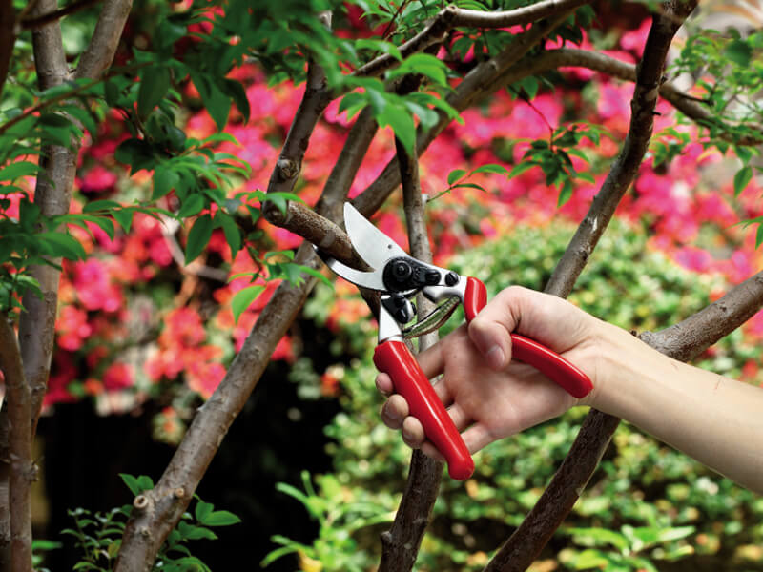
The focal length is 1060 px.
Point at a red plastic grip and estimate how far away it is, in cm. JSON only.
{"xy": [424, 405], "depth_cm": 73.1}
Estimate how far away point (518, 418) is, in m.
0.772
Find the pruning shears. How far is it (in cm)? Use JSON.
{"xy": [402, 314], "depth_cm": 76.8}
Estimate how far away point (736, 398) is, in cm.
75.4
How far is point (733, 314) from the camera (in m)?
0.819
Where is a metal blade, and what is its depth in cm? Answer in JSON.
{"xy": [355, 274], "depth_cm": 77.3}
